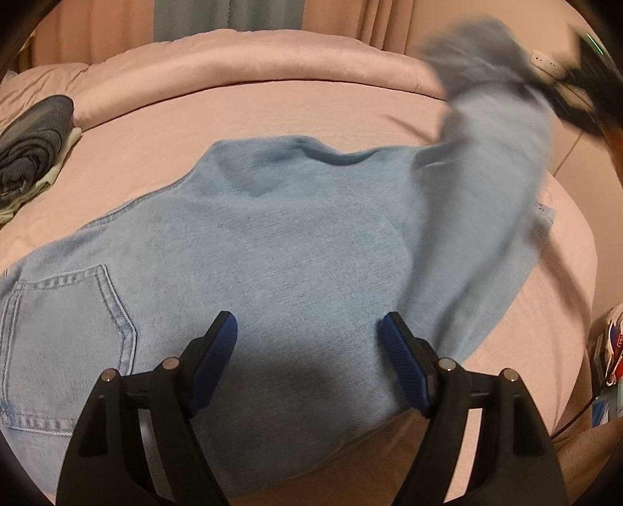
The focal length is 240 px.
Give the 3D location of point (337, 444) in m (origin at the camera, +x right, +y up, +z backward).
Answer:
(0.012, -0.090, -0.087)

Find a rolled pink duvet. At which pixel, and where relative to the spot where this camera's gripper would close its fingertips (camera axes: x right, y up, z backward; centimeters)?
(252, 58), offset (-11.5, 41.0, -20.1)

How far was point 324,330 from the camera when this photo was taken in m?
0.116

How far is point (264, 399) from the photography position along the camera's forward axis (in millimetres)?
98

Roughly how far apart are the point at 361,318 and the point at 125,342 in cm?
13.5

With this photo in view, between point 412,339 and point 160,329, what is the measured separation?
0.127m

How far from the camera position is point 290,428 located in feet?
0.297

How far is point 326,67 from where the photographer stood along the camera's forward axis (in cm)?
39.2

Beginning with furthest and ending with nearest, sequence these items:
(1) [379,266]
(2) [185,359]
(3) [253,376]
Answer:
(1) [379,266], (3) [253,376], (2) [185,359]

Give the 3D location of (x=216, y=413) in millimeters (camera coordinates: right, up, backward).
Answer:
(-46, -76, -90)

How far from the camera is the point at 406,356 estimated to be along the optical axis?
8.0 centimetres

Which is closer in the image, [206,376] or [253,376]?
[206,376]

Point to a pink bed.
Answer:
[273,101]

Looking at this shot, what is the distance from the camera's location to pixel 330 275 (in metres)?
0.131

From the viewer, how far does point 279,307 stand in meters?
0.120

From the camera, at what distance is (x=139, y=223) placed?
13.9 cm

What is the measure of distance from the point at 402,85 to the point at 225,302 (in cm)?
63.3

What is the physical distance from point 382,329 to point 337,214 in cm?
7.6

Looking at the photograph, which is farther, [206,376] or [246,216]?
[246,216]
